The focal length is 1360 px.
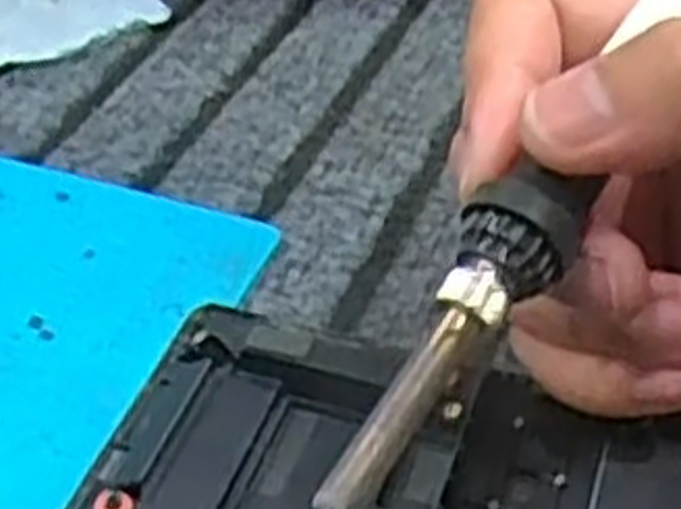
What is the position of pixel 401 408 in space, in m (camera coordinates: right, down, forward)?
(0.011, 0.026, 0.235)

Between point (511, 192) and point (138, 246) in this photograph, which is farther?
point (138, 246)

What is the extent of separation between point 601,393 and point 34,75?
21.9 cm

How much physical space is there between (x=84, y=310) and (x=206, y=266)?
3.2cm

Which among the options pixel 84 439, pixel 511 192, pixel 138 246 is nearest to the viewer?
pixel 511 192

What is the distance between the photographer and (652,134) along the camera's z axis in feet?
0.789

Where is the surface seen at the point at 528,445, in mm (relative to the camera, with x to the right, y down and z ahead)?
(41, 42, 298)

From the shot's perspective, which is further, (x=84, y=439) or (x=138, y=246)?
(x=138, y=246)

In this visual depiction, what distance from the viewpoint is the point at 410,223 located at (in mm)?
368

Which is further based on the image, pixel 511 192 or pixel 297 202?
pixel 297 202

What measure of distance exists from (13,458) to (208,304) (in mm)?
60

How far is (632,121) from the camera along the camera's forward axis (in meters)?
0.241

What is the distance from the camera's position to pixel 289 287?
1.137ft

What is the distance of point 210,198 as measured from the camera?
37.4 cm

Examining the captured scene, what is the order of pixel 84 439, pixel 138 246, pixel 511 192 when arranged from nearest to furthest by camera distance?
pixel 511 192
pixel 84 439
pixel 138 246

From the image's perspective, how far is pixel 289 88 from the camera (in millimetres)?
421

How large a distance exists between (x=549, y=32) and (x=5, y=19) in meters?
0.234

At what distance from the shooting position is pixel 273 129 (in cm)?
40.1

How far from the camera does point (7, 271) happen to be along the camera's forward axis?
13.54 inches

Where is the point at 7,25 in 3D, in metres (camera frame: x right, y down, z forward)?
(-0.108, -0.074, 0.445)

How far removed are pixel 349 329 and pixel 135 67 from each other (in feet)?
0.456

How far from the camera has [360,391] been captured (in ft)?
0.989

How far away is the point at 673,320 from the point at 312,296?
4.15 inches
